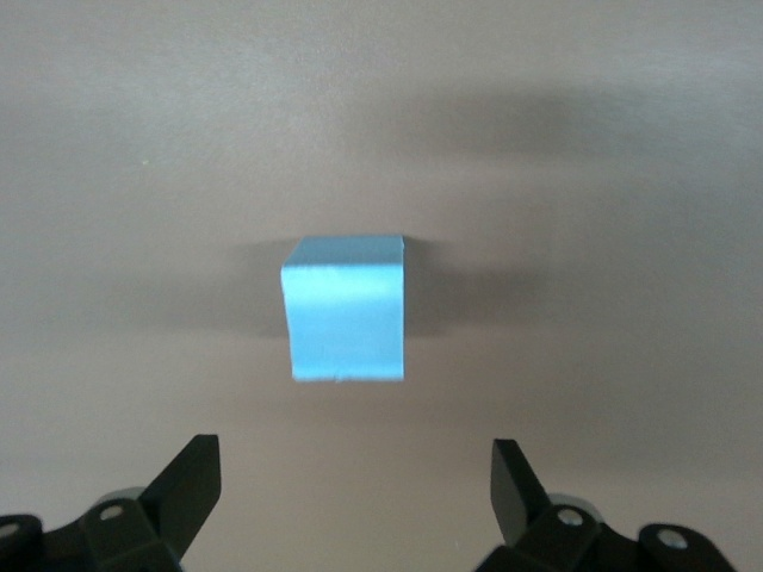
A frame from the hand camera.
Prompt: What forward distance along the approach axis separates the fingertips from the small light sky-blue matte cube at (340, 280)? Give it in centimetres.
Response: 6.2 cm

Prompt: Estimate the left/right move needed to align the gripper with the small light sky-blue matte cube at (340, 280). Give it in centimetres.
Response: left 1.1 cm

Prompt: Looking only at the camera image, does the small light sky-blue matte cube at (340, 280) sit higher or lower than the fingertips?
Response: higher

